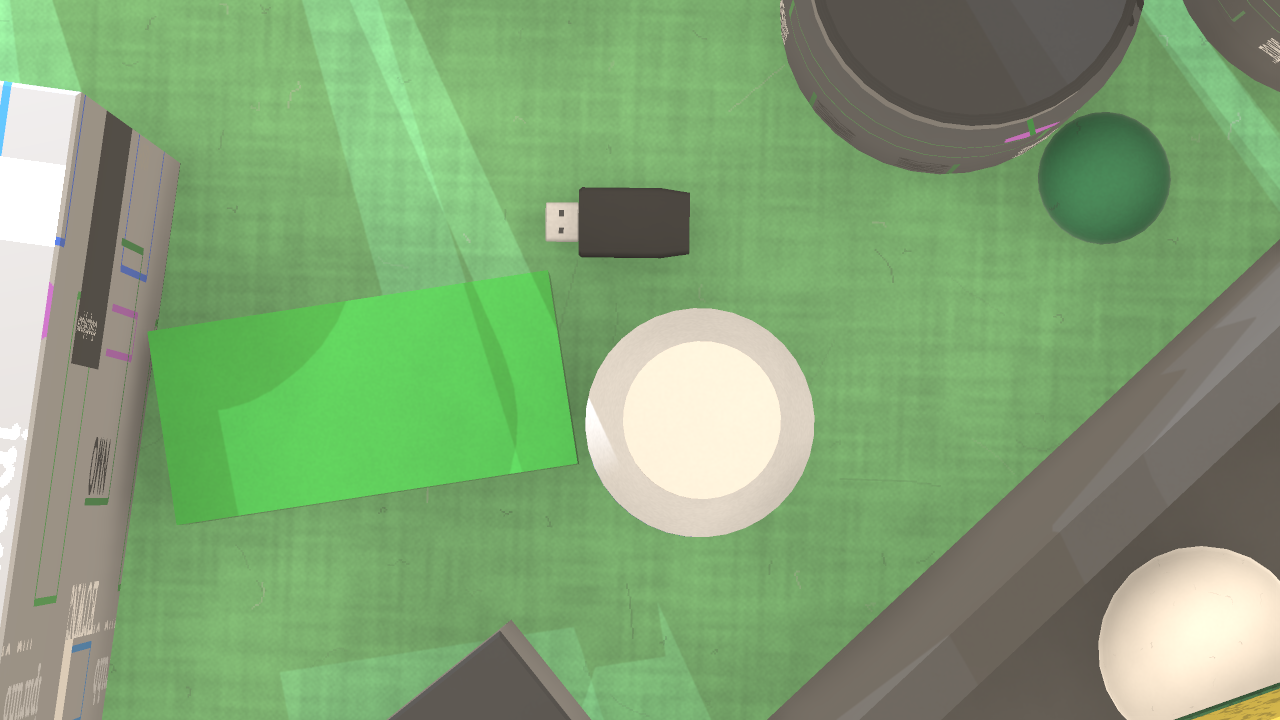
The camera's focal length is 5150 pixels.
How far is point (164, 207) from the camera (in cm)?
106.8
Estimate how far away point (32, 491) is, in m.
0.906
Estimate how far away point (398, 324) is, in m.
1.060
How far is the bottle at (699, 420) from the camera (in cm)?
101.6
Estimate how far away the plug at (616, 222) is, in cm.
108.0
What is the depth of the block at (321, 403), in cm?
105.3
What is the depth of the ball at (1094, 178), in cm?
105.3
